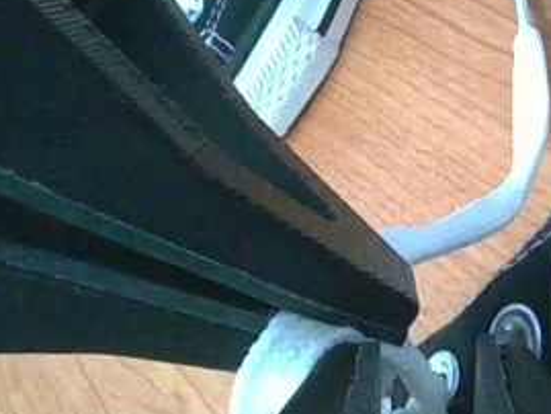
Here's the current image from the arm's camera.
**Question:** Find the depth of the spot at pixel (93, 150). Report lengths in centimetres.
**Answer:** about 7.9 cm

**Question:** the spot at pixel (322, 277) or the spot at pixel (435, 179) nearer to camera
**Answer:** the spot at pixel (322, 277)

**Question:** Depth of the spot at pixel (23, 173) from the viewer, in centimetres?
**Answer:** about 7.8 cm

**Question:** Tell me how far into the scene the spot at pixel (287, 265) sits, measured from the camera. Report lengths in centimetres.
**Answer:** about 9.1 cm

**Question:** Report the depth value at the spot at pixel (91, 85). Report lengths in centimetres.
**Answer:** about 7.6 cm

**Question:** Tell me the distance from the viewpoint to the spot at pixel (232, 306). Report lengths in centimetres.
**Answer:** about 9.5 cm

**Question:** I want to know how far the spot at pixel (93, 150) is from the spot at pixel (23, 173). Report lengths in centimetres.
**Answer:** about 0.6 cm

